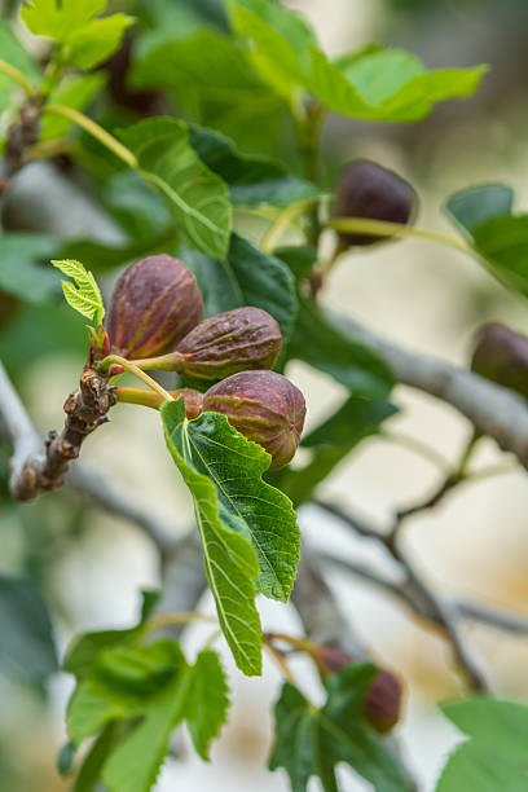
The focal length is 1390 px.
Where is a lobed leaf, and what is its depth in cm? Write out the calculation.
Pixel: (220, 536)
Endpoints: (179, 399), (256, 673)
Apparent span = sqrt((256 - 179)**2 + (673 - 399)**2) = 285 px
Physical span ~ 9.4 cm
Distance = focal length * physical span / apparent span = 1390 * 9.4 / 285 = 45.8 cm
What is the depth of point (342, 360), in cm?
74.1
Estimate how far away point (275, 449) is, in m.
0.491
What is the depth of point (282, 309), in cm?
61.3
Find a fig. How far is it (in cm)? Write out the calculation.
Pixel: (223, 347)
Endpoints: (144, 369), (280, 330)
Apparent span = sqrt((280 - 144)**2 + (369 - 330)**2) = 141 px
Physical span ~ 5.2 cm
Distance = focal length * physical span / apparent span = 1390 * 5.2 / 141 = 51.3 cm
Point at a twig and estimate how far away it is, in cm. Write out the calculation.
Pixel: (421, 597)
Endpoints: (320, 500), (487, 690)
Apparent span = sqrt((487 - 320)**2 + (690 - 500)**2) = 253 px
Physical span ~ 15.6 cm
Distance = focal length * physical span / apparent span = 1390 * 15.6 / 253 = 85.7 cm
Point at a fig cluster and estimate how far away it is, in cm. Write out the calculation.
Pixel: (206, 352)
Endpoints: (121, 277), (299, 435)
Apparent span = sqrt((299 - 121)**2 + (435 - 277)**2) = 238 px
Physical span ~ 8.7 cm
Distance = focal length * physical span / apparent span = 1390 * 8.7 / 238 = 50.8 cm
